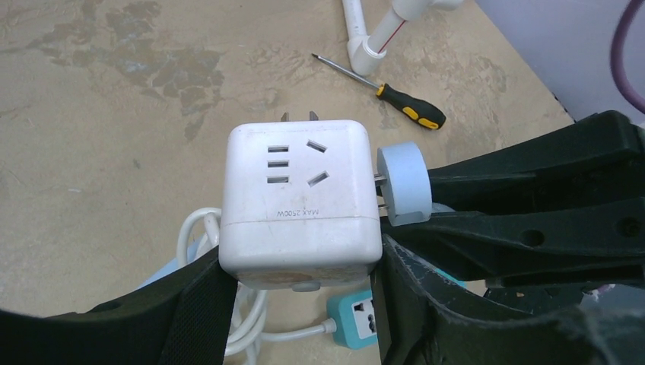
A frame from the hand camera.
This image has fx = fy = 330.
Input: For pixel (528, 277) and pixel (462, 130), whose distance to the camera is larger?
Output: My answer is pixel (462, 130).
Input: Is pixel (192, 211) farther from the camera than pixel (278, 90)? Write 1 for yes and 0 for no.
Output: 0
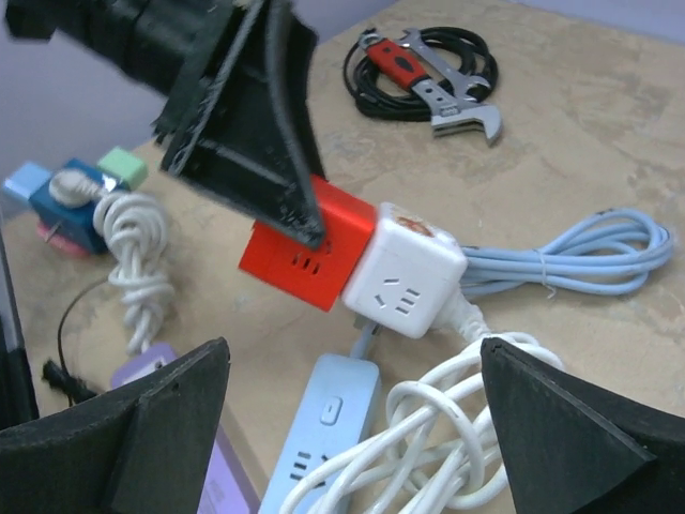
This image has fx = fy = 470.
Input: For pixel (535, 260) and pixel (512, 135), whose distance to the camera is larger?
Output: My answer is pixel (512, 135).
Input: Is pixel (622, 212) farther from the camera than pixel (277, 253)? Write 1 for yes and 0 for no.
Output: 1
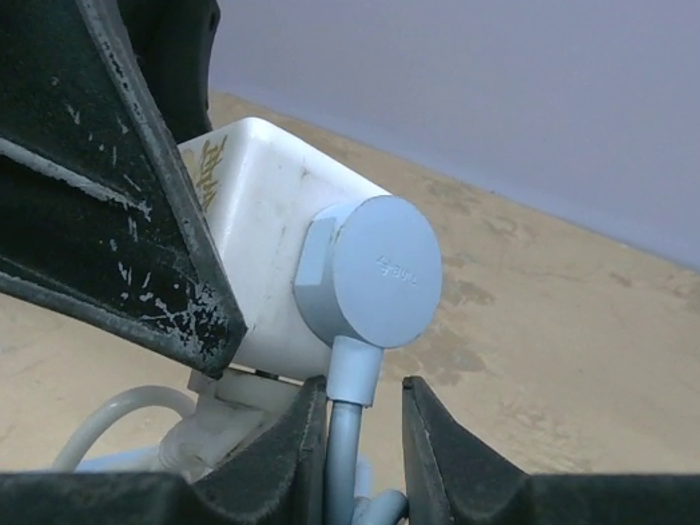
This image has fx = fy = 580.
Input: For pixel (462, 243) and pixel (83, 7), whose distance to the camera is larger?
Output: My answer is pixel (462, 243).
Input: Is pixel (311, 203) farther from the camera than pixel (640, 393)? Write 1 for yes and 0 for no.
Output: 0
